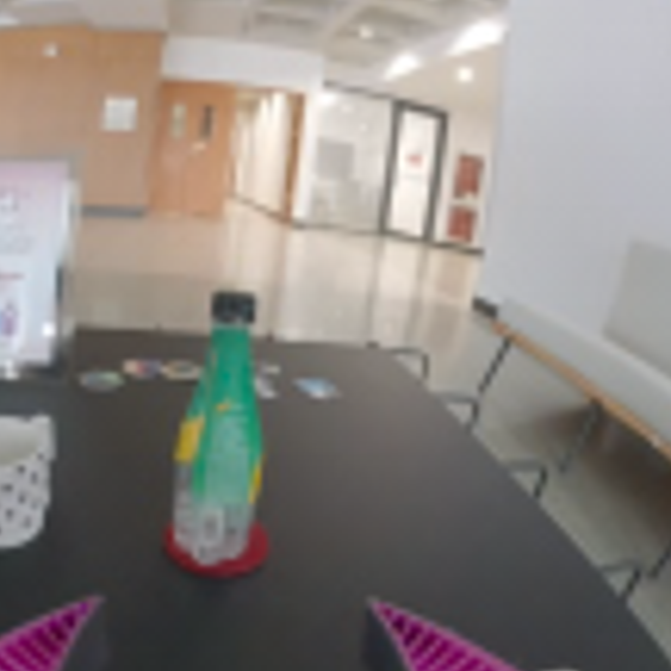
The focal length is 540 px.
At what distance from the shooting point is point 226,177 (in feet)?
22.33

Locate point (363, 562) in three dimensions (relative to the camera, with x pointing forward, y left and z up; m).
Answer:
(0.444, -0.029, -0.194)

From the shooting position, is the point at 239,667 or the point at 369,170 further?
the point at 369,170

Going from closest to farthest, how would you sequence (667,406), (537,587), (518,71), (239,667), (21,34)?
1. (239,667)
2. (537,587)
3. (667,406)
4. (518,71)
5. (21,34)

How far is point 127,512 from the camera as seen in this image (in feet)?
1.45

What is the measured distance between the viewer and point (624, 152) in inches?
97.67

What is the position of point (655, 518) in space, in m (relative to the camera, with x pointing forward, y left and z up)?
(1.459, -1.071, -0.536)

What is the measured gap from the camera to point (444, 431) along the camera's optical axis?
76.7 cm

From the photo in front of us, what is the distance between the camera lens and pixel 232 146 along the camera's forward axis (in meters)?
6.79

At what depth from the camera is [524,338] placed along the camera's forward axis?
80.81 inches

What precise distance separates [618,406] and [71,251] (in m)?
1.45

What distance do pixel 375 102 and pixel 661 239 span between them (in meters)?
5.35

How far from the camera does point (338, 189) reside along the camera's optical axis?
6910mm

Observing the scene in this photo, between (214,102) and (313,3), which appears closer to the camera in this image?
(313,3)

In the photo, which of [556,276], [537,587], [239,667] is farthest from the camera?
[556,276]

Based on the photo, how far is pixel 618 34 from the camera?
238.4 cm

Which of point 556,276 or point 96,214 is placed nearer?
point 556,276

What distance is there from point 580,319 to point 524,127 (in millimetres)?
1449

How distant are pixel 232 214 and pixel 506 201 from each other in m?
4.22

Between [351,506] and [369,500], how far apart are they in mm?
29

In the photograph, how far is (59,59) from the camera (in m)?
5.66

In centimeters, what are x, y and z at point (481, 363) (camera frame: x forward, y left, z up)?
(298.6, -82.6, -13.8)

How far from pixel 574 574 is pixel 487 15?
5964 millimetres
